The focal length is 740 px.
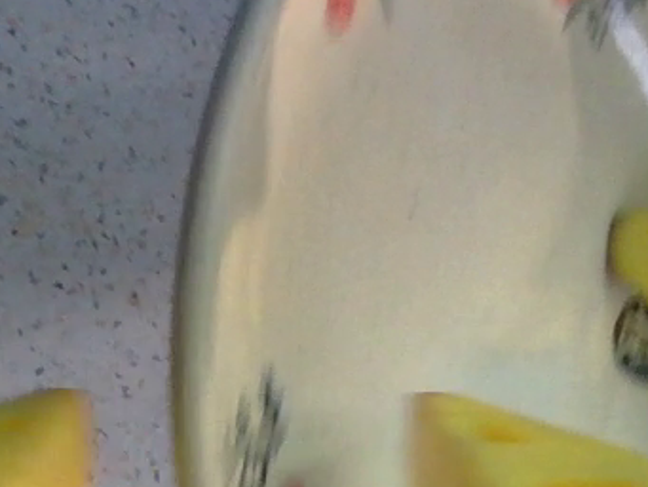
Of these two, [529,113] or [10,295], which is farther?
[10,295]

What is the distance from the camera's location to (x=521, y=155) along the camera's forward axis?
14.2 cm

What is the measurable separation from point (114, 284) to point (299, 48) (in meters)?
0.132

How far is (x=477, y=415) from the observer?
0.087 metres

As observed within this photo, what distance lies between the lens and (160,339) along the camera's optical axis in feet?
0.681

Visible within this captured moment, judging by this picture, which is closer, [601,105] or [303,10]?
[303,10]

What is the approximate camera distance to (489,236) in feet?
0.444

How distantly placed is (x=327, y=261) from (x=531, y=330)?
64 mm

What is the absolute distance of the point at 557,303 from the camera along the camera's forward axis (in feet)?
0.505

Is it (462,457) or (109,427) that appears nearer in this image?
(462,457)

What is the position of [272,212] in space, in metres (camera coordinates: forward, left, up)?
(0.084, 0.006, 0.004)

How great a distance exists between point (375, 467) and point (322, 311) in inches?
1.02

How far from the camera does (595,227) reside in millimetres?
164

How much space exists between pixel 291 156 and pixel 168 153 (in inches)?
5.22

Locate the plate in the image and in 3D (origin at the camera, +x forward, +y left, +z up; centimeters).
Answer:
(464, 145), at (12.7, -2.3, 1.7)

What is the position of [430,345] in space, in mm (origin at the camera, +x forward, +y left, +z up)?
(121, -16, -16)

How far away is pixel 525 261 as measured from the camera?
14.6cm

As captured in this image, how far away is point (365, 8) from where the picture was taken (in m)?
0.096
